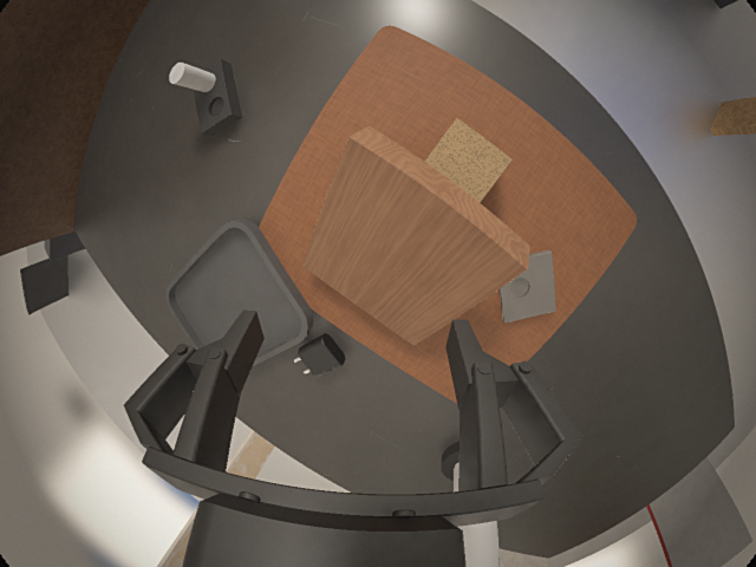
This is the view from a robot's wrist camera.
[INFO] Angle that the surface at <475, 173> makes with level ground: 0 degrees
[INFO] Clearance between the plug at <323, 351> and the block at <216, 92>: 260mm
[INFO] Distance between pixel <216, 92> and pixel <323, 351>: 311mm
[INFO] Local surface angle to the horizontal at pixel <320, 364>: 2 degrees
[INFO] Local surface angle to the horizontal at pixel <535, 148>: 0 degrees
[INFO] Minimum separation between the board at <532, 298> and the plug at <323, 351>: 178mm
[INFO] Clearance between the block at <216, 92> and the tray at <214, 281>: 109mm
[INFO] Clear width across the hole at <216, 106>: 23mm
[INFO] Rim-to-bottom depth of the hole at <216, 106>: 6mm
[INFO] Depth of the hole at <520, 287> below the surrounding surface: 4mm
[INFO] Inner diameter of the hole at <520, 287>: 20mm
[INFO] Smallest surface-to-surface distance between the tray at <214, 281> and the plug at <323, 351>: 6mm
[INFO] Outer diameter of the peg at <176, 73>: 23mm
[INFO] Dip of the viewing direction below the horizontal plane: 68 degrees
